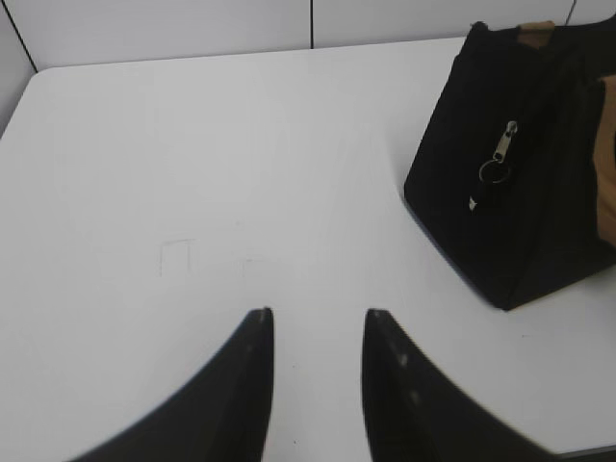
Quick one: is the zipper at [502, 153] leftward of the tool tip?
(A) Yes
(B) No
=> B
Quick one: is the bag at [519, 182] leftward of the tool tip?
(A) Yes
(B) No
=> B
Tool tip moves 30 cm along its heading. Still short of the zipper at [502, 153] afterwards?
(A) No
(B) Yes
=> A
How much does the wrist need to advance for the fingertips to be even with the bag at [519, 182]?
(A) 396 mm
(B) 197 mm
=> B
